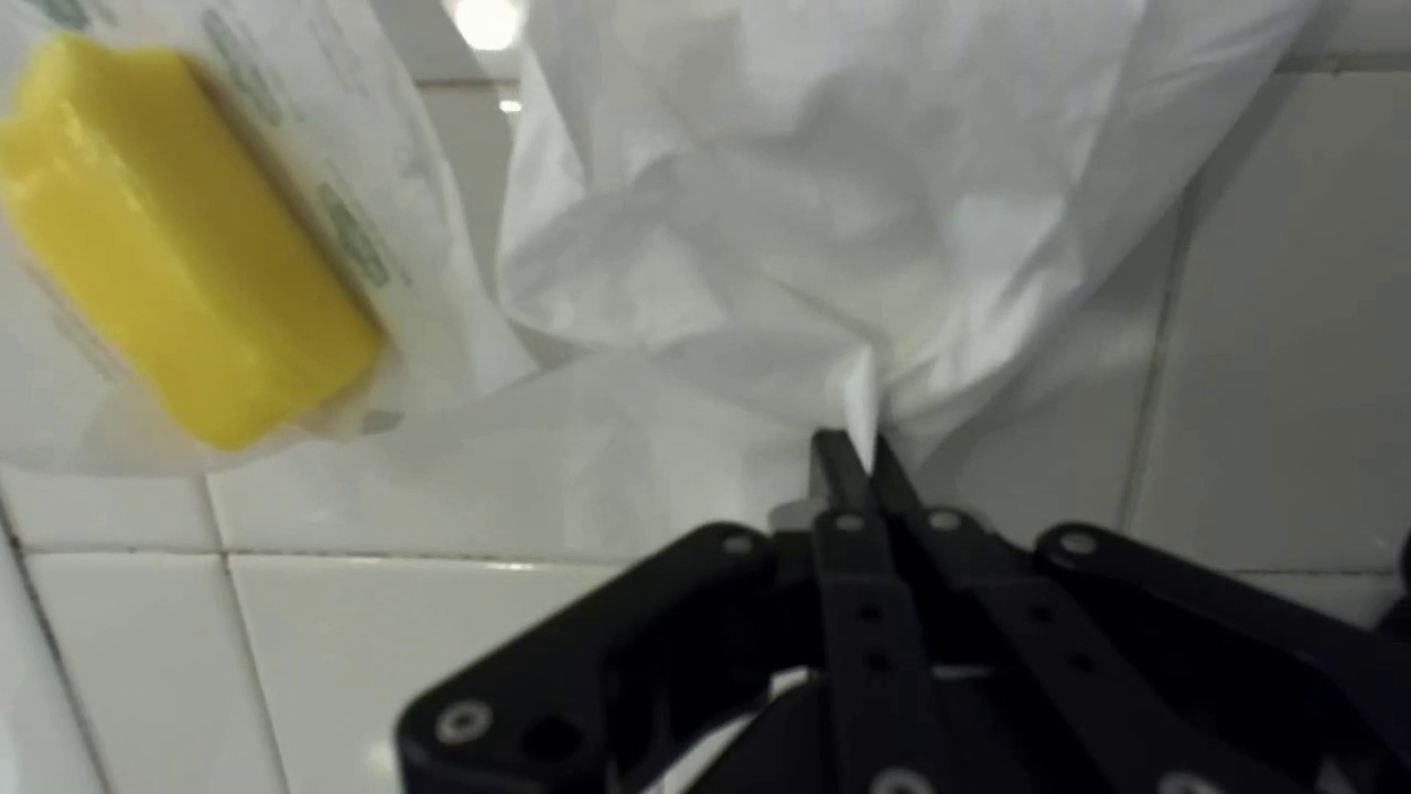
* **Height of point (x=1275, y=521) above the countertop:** 0 mm
